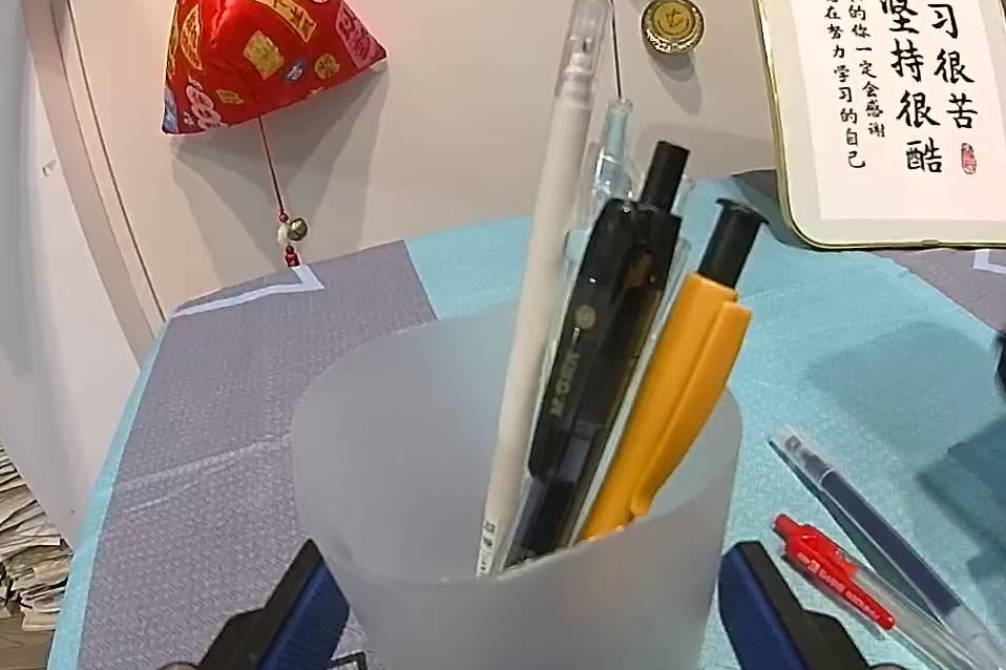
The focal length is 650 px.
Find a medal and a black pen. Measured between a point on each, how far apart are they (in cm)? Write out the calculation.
Medal: pixel (675, 24), depth ≈ 56.3 cm
Black pen: pixel (617, 289), depth ≈ 8.9 cm
Difference in the image plane ≈ 36.8 cm
Depth difference = 56.3 - 8.9 = 47.4 cm
Straight-line distance = √(difference in the image plane² + depth difference²) = √(36.8² + 47.4²) = 60.0 cm
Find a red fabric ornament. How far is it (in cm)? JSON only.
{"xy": [262, 28], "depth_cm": 36.9}
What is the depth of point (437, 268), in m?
0.379
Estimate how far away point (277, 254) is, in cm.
60.1
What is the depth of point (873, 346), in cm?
26.7
